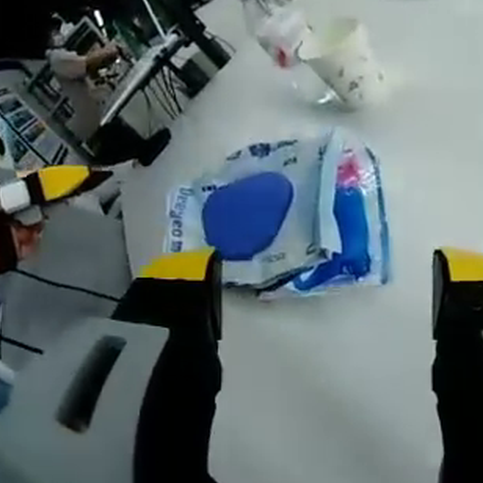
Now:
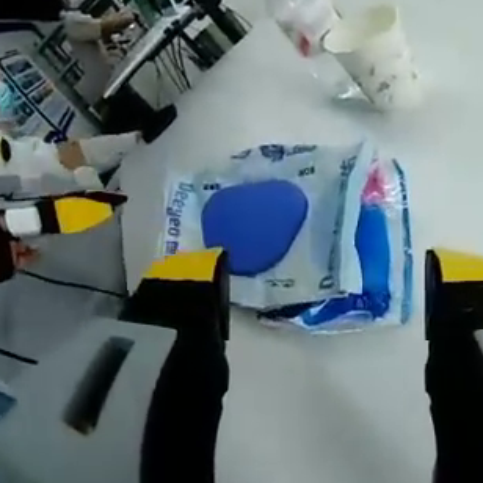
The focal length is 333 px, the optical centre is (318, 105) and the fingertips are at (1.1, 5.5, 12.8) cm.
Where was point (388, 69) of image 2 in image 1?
[355, 70]
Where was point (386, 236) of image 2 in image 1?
[363, 210]
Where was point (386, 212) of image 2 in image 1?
[362, 192]
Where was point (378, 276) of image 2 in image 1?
[359, 244]
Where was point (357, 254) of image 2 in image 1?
[336, 221]
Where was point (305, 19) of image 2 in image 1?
[280, 33]
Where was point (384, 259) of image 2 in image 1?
[363, 229]
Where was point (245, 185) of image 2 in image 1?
[237, 182]
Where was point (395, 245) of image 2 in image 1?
[372, 217]
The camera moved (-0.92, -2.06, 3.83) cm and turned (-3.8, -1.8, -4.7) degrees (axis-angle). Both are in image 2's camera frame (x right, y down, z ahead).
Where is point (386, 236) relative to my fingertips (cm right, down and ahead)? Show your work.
Same point in image 1: (363, 210)
Lens distortion: too large to triangulate
Depth by eye ≈ 20.8 cm
Right of the camera ≈ 4.5 cm
Down from the camera ≈ 8.8 cm
From the fingertips = (right, down, depth) − fingertips = (4.5, 8.8, 20.8) − (1.1, 5.5, 12.8) = (3.4, 3.3, 8.0) cm
Between the fingers? no
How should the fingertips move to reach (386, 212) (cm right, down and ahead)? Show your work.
Same point in image 1: (362, 192)
Lens distortion: too large to triangulate
Depth by eye ≈ 22.3 cm
Right of the camera ≈ 4.8 cm
Down from the camera ≈ 7.6 cm
From the fingertips = (right, down, depth) − fingertips = (4.8, 7.6, 22.3) − (1.1, 5.5, 12.8) = (3.7, 2.1, 9.5) cm
Between the fingers? no
